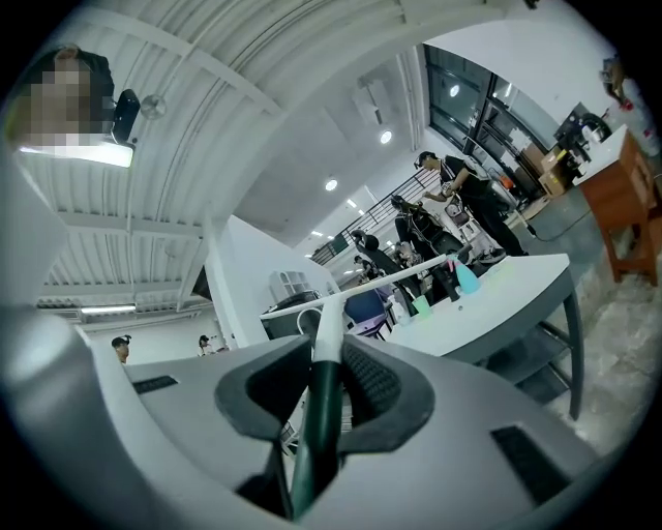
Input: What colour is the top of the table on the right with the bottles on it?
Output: White
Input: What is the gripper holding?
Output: A T-shaped tool, like a squeegee
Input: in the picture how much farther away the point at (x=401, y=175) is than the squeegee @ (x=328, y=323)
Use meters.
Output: 5.41 m
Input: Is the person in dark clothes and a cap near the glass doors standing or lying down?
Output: Standing
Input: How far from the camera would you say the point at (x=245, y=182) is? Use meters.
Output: 1.51 m
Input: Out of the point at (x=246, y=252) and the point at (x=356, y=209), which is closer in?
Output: the point at (x=246, y=252)
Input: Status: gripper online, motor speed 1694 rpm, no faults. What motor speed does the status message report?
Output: The reported motor speed is 1694 rpm.
